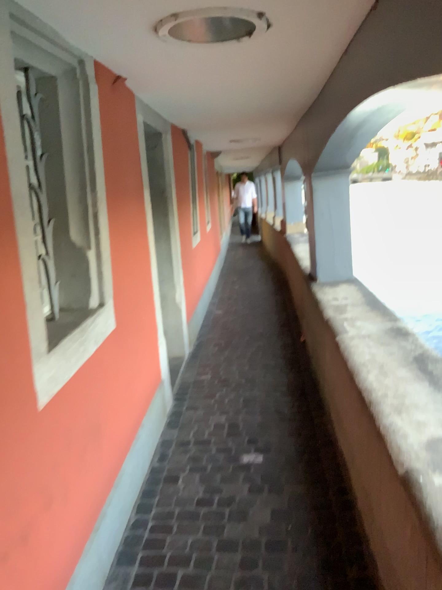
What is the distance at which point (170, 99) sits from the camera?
9.80 feet

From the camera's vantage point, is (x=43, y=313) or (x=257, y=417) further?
(x=257, y=417)

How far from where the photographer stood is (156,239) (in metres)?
3.87

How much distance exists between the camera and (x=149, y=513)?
2180 mm

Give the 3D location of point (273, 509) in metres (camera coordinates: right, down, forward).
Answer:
(0.24, 0.97, 2.18)

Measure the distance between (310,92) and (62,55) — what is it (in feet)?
5.38

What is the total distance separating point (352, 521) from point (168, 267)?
8.07 feet

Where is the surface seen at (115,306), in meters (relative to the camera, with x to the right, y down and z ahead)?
(-0.49, 0.08, 2.32)

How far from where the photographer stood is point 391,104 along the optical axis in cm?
194

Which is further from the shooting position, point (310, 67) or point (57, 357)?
point (310, 67)

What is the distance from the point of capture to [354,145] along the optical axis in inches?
117

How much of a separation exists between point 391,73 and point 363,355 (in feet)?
4.09

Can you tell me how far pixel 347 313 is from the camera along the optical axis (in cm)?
294

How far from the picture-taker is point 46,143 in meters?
1.93

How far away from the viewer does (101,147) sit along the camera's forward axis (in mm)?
2238

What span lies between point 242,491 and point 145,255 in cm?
128

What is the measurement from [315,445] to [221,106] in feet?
7.28

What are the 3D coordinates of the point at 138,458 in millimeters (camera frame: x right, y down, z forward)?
(-394, 818, 2373)

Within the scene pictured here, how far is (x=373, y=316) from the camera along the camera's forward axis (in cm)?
290

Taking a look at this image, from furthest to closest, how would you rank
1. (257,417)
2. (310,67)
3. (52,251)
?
(257,417), (310,67), (52,251)

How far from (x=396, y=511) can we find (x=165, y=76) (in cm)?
206

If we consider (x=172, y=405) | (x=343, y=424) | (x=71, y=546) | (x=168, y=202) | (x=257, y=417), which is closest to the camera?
(x=71, y=546)

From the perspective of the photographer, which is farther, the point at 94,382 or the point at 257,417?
the point at 257,417
